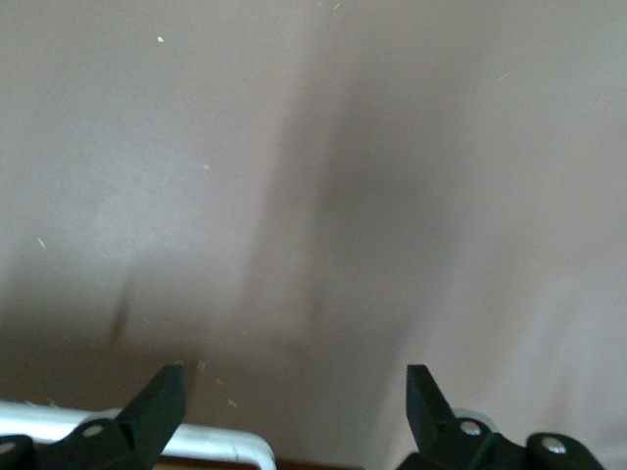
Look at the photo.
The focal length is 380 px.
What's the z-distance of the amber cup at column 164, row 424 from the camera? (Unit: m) I don't see an amber cup.
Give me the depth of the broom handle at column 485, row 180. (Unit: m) I can't answer that: there isn't a broom handle in the photo.
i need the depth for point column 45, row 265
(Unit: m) 0.311 m, roughly.
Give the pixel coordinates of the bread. The camera can't see the bread from here.
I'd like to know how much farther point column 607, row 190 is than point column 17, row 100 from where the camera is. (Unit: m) Looks like 0.123 m.
